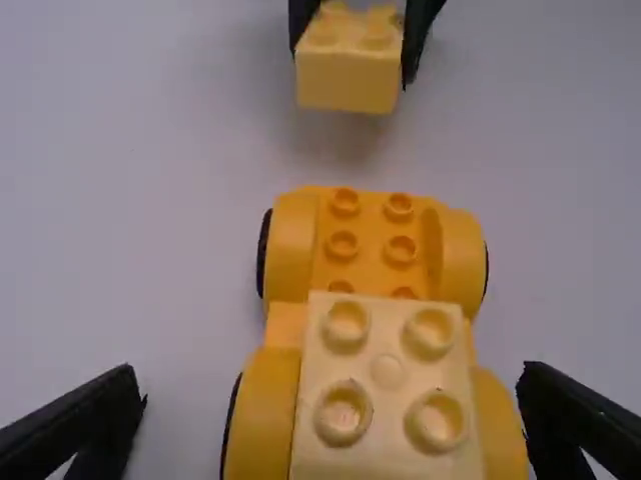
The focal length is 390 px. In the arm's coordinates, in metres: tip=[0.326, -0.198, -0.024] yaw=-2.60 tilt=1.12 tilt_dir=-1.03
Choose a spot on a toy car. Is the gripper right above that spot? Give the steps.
Toy car: at (371, 230)
Where the gripper would land: (331, 385)
Offset right in the image ≈ 0.012 m
Offset up in the image ≈ 0.043 m
Image right, in the arm's axes = (cos(yaw), sin(yaw)) = (cos(-2.60), sin(-2.60)) = (-0.857, -0.516)
Image up, in the arm's axes = (-sin(yaw), cos(yaw)) = (0.516, -0.857)
Move = offset right × image right + offset up × image up = 0.012 × (-0.857, -0.516) + 0.043 × (0.516, -0.857) = (0.012, -0.043) m
Target = tip + move = (0.326, -0.198) + (0.012, -0.043) = (0.338, -0.241) m
Length of the move = √(0.012² + (-0.043)²) = 0.045 m
Lined up (within 0.02 m)? 0.045 ≥ 0.02, so no
